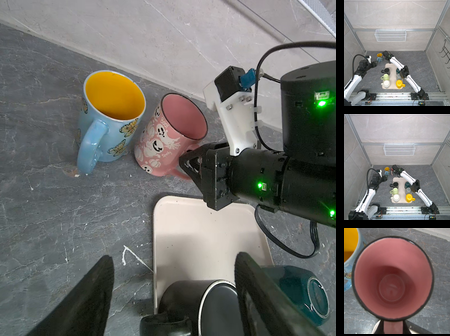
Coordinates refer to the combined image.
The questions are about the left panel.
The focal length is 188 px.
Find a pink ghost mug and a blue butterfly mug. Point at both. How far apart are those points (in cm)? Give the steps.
Pink ghost mug: pixel (168, 137), depth ≈ 27.3 cm
Blue butterfly mug: pixel (110, 121), depth ≈ 24.0 cm
Difference in the image plane ≈ 7.4 cm
Depth difference = 27.3 − 24.0 = 3.3 cm
Total distance = √(difference in the image plane² + depth difference²) = √(7.4² + 3.3²) = 8.1 cm
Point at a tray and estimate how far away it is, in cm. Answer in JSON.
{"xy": [197, 233], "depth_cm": 35.3}
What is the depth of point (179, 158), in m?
0.294
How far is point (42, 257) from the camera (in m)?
0.235
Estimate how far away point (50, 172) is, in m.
0.282
